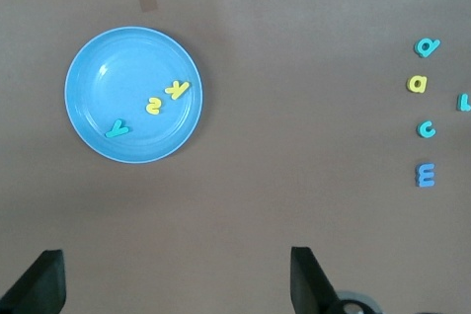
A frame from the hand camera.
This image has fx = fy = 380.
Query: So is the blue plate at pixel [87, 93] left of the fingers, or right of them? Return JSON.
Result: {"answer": "left"}
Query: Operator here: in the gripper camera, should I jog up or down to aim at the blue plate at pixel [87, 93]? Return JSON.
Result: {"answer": "up"}
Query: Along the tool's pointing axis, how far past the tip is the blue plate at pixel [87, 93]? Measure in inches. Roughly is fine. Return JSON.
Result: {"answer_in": 16}
